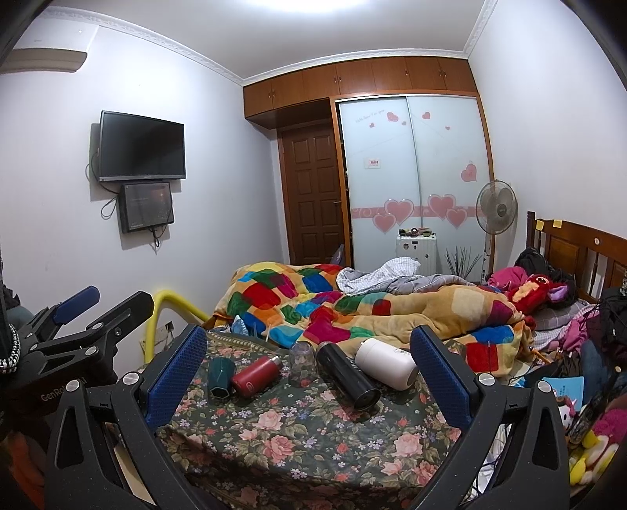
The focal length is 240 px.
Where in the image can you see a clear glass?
[302, 362]

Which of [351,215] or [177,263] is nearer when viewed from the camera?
[177,263]

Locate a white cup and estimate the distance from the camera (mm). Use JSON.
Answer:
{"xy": [386, 368], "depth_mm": 445}

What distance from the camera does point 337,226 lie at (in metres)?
3.046

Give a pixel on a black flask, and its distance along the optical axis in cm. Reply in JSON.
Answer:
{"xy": [347, 375], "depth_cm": 45.4}

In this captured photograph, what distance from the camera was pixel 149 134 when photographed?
47.23 inches

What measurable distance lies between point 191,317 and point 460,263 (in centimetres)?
245.3

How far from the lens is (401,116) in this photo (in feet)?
6.326

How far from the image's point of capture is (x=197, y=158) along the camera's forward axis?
1773 millimetres

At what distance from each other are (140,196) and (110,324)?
1485 millimetres

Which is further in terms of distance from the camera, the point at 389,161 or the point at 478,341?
the point at 389,161

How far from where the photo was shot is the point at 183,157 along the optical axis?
60.33 inches

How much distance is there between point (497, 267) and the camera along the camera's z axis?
181.0 cm

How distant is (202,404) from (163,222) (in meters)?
1.300

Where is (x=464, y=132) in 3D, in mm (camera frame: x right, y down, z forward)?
(1538, -1230, 1740)

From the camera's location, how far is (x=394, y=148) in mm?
2047

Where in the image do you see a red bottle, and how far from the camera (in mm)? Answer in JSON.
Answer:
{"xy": [252, 376], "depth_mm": 494}

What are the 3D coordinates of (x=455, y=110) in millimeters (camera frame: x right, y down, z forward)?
(1463, -1467, 1704)

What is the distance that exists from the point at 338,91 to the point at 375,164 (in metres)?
0.880

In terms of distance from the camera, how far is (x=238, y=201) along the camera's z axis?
2.403 m

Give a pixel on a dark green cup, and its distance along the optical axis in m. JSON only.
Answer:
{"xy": [220, 378], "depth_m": 0.488}

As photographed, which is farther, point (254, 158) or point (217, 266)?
point (254, 158)
